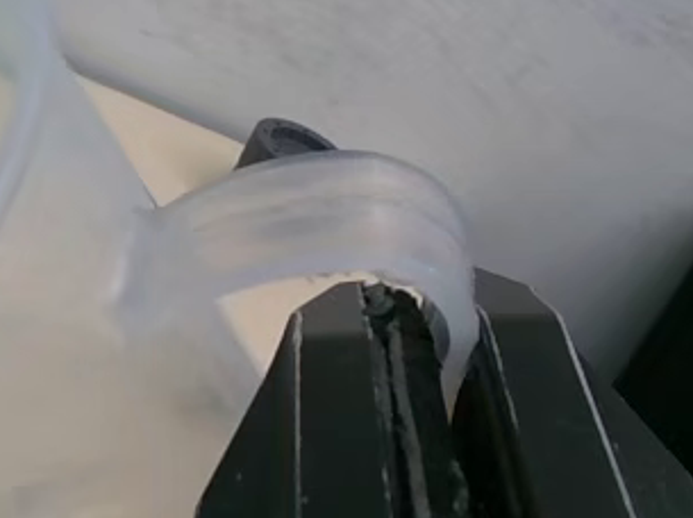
> What distance is the point at (210, 46) from the camera at (meters)? Leave out the unit.
0.610
> What distance is the point at (346, 64) from the camera at (meters)? Leave out the unit.
0.637
> What distance is the point at (264, 101) from the camera at (meters)? Leave out the unit.
0.639
> What distance is the point at (673, 5) from the camera at (meters)? Leave out the unit.
0.639
> What distance is the point at (407, 335) from the camera at (meters)? Leave out the unit.
0.077
